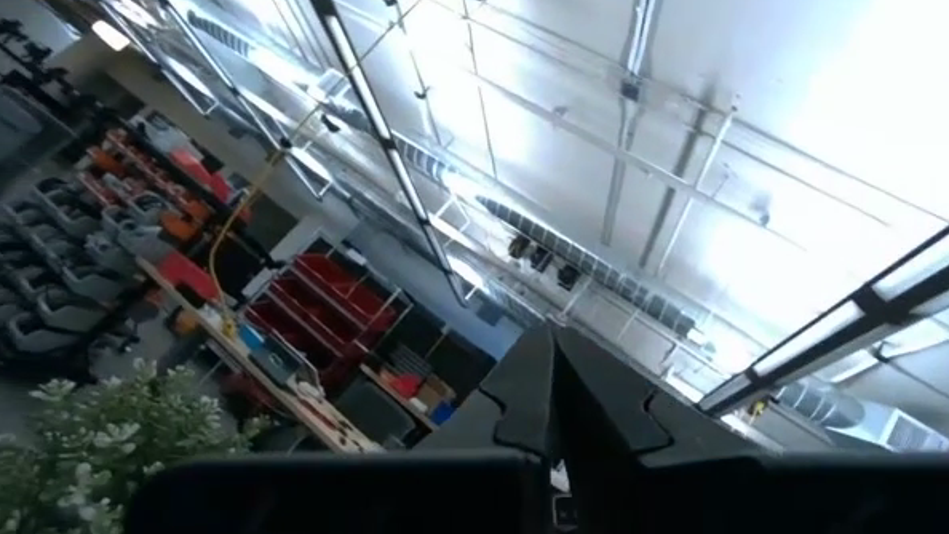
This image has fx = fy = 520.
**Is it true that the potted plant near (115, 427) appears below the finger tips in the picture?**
Yes.

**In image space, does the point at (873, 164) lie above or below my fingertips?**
The point at (873, 164) appears above the fingertips in the photo.

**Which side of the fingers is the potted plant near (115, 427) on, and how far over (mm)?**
The lateral move that lines the hand up with the potted plant near (115, 427) is 233 millimeters to the left.

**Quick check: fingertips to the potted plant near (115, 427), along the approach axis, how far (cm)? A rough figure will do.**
The approach-axis offset between the TCP and the potted plant near (115, 427) is 15 centimeters.

